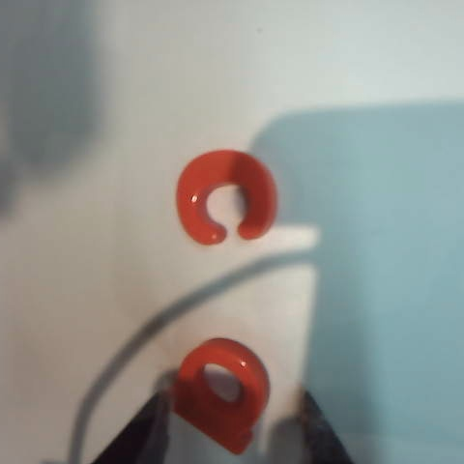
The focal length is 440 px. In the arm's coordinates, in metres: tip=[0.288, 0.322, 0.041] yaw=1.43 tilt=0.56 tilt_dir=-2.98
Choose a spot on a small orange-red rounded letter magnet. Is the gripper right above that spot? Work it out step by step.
Small orange-red rounded letter magnet: pixel (228, 420)
Going straight down, the gripper lands at: (242, 391)
Offset right in the picture ≈ -0.004 m
Offset up in the picture ≈ -0.008 m
Picture right, in the arm's axes = (cos(yaw), sin(yaw)) = (cos(1.43), sin(1.43)) = (0.140, 0.990)
Picture up, in the arm's axes = (-sin(yaw), cos(yaw)) = (-0.990, 0.140)
Move = offset right * picture right + offset up * picture up = -0.004 * (0.140, 0.990) + (-0.008) * (-0.990, 0.140) = (0.007, -0.005) m
Goal = tip + move = (0.288, 0.322) + (0.007, -0.005) = (0.295, 0.317) m
Distance to move = sqrt(0.007^2 + (-0.005)^2) = 0.009 m
Lined up (within 0.02 m)? 0.009 < 0.02, so yes
